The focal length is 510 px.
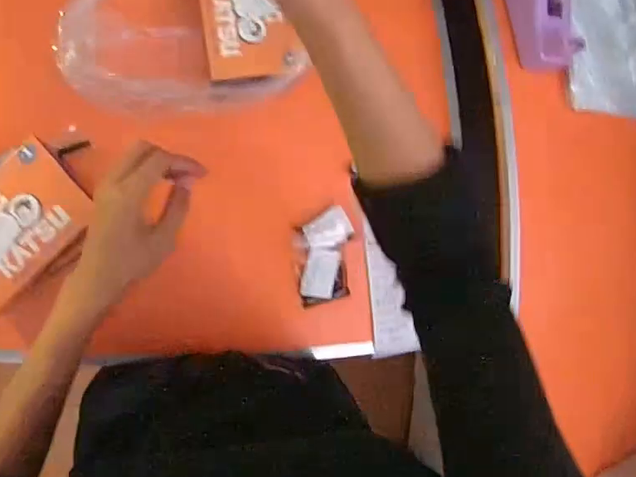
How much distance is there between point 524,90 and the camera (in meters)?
0.612

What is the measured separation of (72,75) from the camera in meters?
0.512

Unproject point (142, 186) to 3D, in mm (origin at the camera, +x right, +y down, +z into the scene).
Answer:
(-139, -41, 386)

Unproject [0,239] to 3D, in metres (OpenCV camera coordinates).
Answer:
(-0.306, 0.009, 0.430)

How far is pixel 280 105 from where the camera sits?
1.982 feet

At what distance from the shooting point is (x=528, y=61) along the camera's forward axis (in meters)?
0.604

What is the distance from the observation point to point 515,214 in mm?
625

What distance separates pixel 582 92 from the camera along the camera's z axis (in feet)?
2.118

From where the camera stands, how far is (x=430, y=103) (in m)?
0.697

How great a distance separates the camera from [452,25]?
1206 mm

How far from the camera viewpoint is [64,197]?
1.461 ft
